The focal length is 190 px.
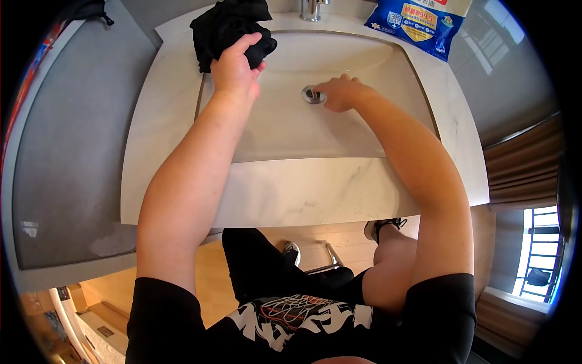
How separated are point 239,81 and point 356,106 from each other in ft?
0.62

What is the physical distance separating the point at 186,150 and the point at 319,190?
0.18 meters

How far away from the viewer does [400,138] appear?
20.7 cm

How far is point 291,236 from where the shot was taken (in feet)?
3.29

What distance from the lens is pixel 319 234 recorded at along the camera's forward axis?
1.00 meters

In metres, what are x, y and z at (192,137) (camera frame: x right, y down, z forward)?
(-0.110, -0.066, 0.194)

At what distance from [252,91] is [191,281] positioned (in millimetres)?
263

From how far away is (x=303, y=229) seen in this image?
3.306ft

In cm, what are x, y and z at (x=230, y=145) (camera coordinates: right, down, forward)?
(-6.8, -6.1, 22.1)

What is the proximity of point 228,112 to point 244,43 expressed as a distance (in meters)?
0.10

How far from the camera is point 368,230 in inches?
25.35

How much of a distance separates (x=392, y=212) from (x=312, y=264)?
2.695 feet

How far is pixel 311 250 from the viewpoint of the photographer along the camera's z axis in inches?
38.79

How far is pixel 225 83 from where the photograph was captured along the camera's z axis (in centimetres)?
19.6

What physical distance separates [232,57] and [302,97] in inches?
10.18

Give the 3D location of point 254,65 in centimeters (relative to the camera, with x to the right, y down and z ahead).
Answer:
(-4.8, -19.6, 23.4)

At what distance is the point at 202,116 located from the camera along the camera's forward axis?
0.662 ft

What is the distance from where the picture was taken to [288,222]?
0.24 m
